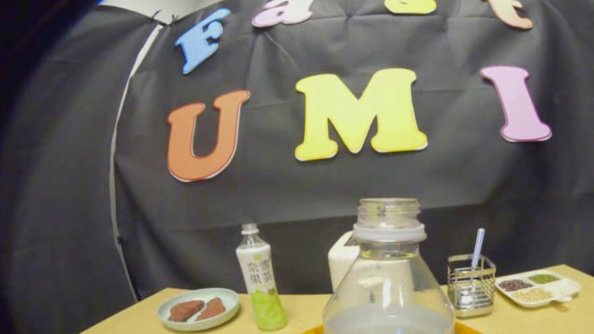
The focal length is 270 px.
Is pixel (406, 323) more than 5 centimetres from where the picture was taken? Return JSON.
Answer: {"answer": true}
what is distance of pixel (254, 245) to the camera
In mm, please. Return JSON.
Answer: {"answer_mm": 424}
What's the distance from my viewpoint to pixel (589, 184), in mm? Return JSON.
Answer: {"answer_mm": 417}
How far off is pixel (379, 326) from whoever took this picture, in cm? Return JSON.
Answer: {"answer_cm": 8.0}
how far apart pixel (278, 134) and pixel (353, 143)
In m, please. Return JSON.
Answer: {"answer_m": 0.202}
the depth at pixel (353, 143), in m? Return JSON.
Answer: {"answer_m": 0.664}
